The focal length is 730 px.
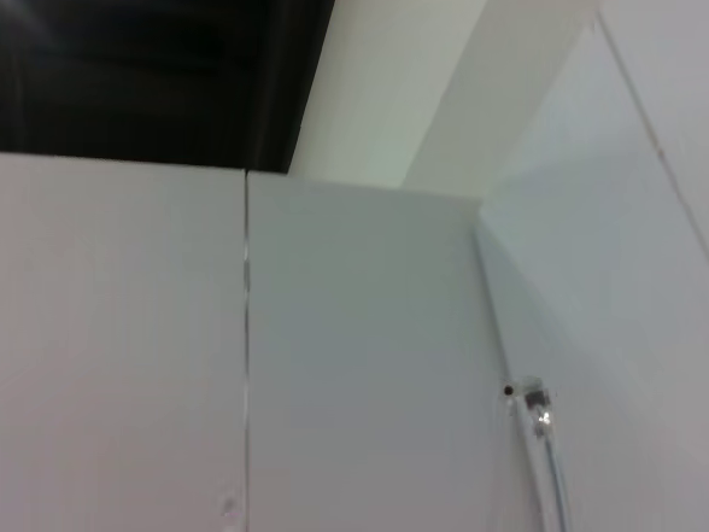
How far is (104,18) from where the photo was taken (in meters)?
3.252

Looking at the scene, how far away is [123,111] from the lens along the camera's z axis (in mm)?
3688

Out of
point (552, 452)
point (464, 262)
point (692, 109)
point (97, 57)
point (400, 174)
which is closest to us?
point (692, 109)

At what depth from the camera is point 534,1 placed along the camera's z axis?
1447mm

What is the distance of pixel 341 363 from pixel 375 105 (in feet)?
5.272

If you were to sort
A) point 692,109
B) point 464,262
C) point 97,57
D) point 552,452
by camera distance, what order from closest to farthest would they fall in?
point 692,109 → point 552,452 → point 464,262 → point 97,57

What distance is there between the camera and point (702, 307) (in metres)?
0.658

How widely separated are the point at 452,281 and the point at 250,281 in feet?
1.001

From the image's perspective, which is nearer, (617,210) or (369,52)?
(617,210)

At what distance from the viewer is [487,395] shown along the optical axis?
1.016 meters

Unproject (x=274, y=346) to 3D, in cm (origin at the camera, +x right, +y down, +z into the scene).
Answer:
(-10.7, 10.8, 97.7)

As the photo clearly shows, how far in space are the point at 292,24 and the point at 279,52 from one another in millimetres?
172

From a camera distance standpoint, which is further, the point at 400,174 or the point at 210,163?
the point at 210,163

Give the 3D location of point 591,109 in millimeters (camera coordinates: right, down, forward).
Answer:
(275, -182, 845)

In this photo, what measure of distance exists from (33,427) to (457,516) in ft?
1.697

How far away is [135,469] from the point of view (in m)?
0.854

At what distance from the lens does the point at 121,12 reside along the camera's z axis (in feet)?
10.639

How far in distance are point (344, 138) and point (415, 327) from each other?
6.327ft

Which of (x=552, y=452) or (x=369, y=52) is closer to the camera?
(x=552, y=452)

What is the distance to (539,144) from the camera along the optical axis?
0.967 m

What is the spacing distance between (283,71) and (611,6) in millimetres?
2982

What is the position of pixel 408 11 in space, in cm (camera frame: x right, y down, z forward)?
(15.8, -74.9, 215.3)

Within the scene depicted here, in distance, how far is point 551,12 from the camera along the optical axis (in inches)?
54.69
